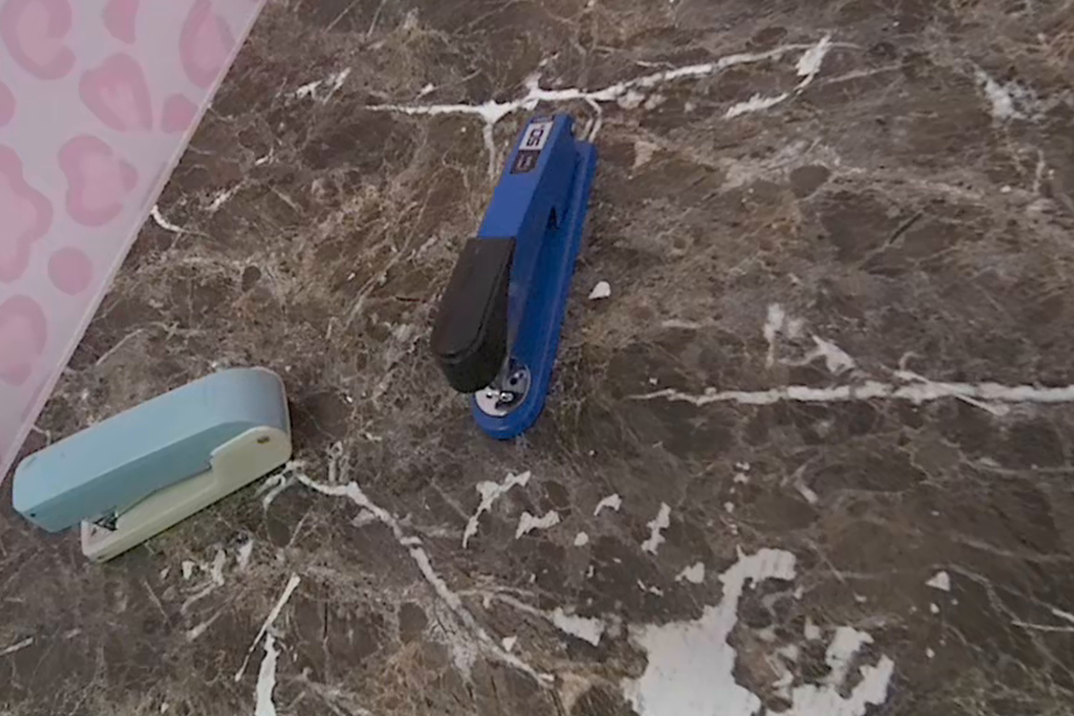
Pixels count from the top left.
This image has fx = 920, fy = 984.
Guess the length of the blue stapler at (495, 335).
around 14.4 cm
